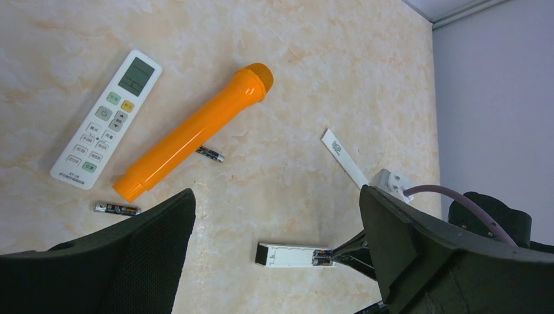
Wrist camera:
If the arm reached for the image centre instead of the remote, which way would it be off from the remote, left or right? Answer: right
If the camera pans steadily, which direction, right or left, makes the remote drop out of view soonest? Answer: right
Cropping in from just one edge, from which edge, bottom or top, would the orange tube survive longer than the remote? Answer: bottom
